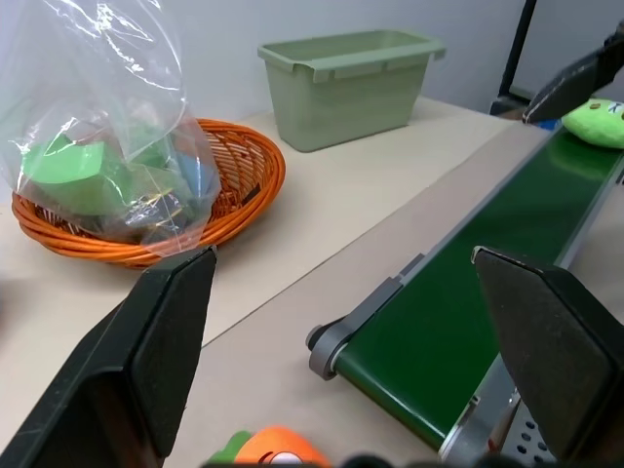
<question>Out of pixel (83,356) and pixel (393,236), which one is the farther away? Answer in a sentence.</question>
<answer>It's pixel (393,236).</answer>
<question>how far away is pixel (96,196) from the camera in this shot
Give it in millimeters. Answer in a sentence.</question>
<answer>That's 347 mm.</answer>
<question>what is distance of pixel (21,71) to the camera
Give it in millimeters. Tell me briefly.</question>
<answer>Around 315 mm.</answer>
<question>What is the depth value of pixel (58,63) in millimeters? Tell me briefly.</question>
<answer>Maybe 314 mm.</answer>
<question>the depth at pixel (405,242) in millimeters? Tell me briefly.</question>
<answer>Close to 450 mm.</answer>
